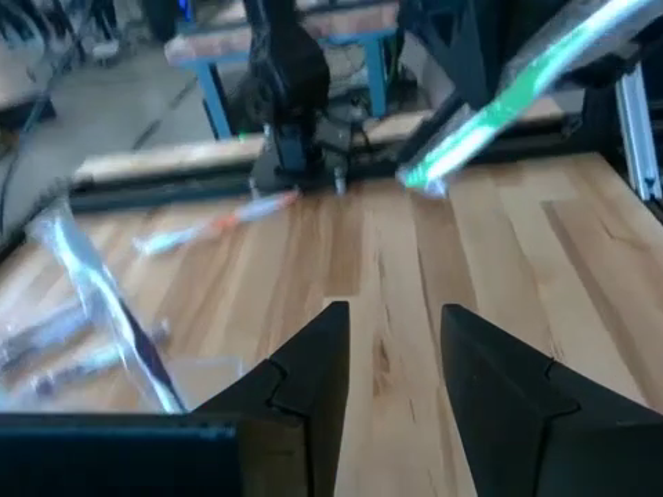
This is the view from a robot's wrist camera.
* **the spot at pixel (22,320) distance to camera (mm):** 465
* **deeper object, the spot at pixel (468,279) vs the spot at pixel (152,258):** spot at pixel (152,258)
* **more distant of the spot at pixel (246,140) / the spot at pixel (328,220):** spot at pixel (246,140)
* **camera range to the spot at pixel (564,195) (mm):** 460
